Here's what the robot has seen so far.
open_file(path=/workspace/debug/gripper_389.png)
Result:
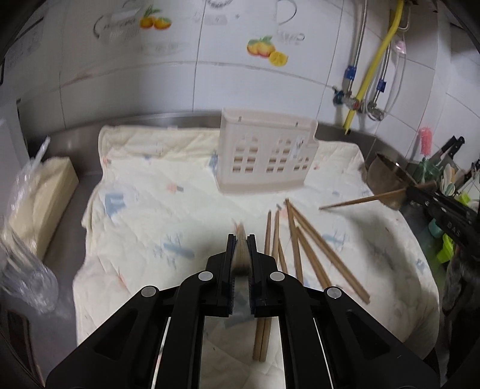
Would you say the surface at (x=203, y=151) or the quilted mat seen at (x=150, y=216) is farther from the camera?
The surface at (x=203, y=151)

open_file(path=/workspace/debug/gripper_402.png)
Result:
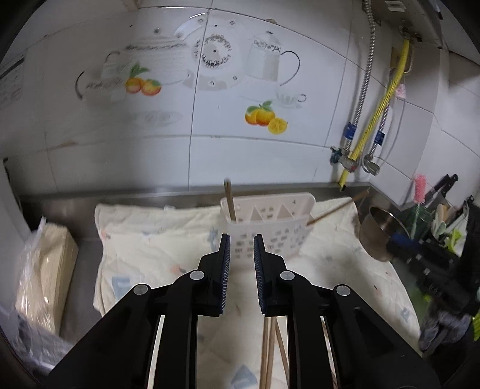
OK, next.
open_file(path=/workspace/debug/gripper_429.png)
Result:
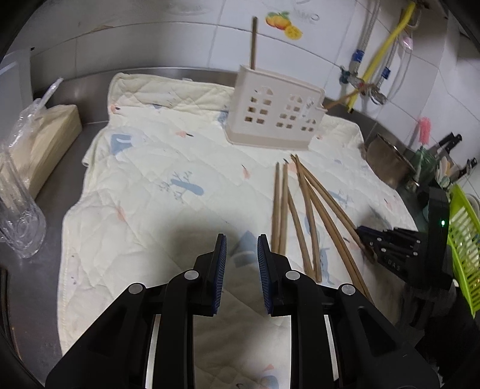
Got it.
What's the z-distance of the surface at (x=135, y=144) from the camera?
Approx. 0.261 m

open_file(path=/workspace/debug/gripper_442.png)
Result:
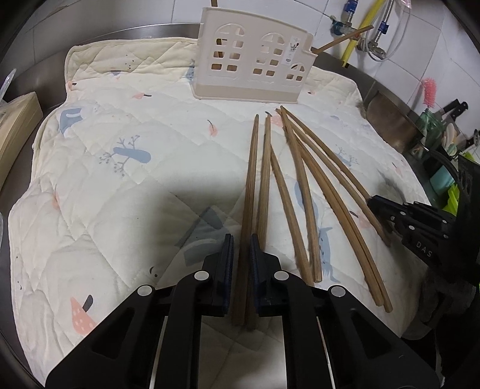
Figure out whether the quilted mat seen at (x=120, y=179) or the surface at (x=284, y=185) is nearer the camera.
The quilted mat seen at (x=120, y=179)

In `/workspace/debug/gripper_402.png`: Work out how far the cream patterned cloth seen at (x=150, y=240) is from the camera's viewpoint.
Approx. 0.348 m

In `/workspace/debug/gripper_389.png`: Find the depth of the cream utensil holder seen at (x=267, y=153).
Approx. 0.304 m

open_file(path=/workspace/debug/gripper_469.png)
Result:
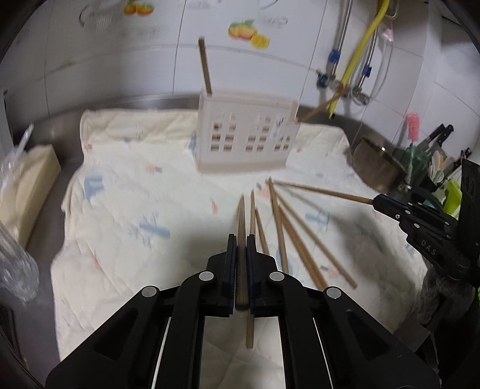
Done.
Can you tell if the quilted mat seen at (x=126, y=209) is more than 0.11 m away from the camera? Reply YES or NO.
YES

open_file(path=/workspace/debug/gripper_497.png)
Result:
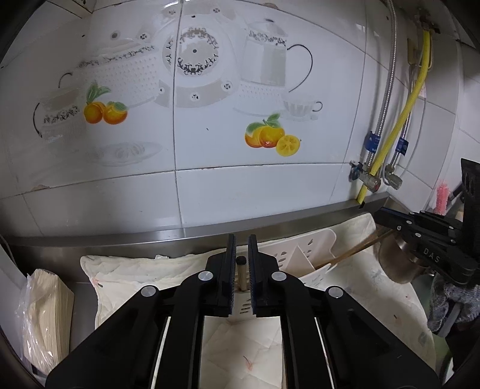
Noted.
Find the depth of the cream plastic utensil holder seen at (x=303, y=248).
Approx. 0.292 m

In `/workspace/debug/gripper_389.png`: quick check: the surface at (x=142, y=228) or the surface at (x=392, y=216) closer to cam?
The surface at (x=142, y=228)

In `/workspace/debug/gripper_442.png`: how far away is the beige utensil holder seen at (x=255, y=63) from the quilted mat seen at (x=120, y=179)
Approx. 0.230 m

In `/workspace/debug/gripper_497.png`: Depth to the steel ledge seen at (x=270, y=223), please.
Approx. 0.346 m

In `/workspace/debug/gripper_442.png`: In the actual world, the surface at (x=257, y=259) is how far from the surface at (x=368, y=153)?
Approx. 0.301 m

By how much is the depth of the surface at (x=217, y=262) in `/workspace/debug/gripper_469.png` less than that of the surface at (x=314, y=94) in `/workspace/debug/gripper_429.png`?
0.195 m

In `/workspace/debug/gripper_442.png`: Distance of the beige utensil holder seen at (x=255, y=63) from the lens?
Approx. 0.216 m

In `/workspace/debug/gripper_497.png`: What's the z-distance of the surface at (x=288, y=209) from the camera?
Approx. 0.371 m

